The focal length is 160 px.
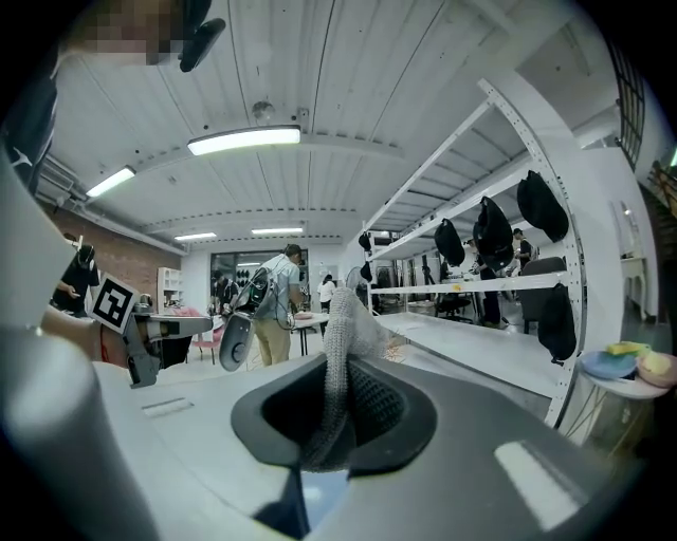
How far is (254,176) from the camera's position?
222.1 centimetres

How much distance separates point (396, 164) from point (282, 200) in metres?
2.243

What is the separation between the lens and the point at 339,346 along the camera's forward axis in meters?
0.100

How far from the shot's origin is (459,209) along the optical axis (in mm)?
721

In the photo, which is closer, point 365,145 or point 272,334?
point 272,334

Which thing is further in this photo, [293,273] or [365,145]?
[365,145]

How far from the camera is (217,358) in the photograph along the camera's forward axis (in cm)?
209.9

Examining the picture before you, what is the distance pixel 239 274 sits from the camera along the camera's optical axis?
4488mm

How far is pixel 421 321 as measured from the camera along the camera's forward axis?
5.070 ft

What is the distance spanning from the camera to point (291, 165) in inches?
83.19

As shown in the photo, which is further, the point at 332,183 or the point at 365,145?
the point at 332,183

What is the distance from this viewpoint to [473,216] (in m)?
0.771

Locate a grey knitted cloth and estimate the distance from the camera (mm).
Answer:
(342,353), 98 mm

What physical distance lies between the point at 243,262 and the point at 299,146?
4.045 metres

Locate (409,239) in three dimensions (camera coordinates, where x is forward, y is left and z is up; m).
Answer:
(1.246, -0.602, 0.276)

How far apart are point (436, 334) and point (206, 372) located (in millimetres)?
2854

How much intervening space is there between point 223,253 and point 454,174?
5.709 metres

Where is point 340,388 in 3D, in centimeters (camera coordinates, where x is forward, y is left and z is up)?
(8.8, -0.2, -7.3)
